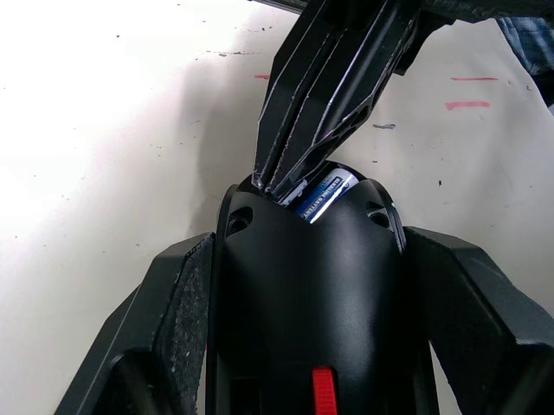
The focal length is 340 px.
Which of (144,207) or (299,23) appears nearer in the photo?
(299,23)

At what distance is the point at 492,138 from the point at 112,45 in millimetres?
200

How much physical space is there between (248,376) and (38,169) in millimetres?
125

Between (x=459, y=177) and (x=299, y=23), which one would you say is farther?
(x=459, y=177)

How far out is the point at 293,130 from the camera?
0.095 m

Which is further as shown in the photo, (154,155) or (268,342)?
(154,155)

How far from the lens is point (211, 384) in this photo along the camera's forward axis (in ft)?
0.246

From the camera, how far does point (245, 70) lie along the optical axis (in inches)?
6.76

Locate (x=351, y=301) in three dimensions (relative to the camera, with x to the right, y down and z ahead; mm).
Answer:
(17, 22, 81)

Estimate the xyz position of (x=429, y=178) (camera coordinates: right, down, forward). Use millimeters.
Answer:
(59, -12, 133)

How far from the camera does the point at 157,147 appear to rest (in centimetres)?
14.5

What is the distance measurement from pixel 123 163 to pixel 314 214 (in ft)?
0.296

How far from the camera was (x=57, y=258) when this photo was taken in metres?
0.117

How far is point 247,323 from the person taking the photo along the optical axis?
0.264ft

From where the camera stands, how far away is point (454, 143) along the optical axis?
14.2 cm

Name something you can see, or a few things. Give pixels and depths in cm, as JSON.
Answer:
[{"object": "blue battery", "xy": [321, 201], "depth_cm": 9.5}]

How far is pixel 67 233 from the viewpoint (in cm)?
12.3

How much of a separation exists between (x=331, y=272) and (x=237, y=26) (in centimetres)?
16.9
